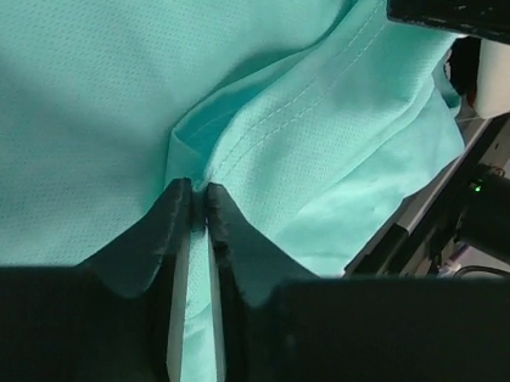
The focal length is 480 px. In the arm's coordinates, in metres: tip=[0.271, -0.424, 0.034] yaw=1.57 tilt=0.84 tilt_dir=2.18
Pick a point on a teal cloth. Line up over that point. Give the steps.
Teal cloth: at (65, 23)
Where the gripper would land: (190, 189)
Offset right in the image ≈ -0.030 m
Offset up in the image ≈ 0.054 m
Image right, in the arm's axes = (cos(yaw), sin(yaw)) = (cos(1.57), sin(1.57)) = (0.001, 1.000)
Image up, in the arm's axes = (-sin(yaw), cos(yaw)) = (-1.000, 0.001)
Move = offset right × image right + offset up × image up = -0.030 × (0.001, 1.000) + 0.054 × (-1.000, 0.001) = (-0.054, -0.030) m
Target = tip + move = (0.271, -0.424) + (-0.054, -0.030) = (0.217, -0.454) m
Distance to move = √((-0.054)² + (-0.030)²) = 0.062 m
Lined up already (within 0.02 m)? 0.062 ≥ 0.02, so no
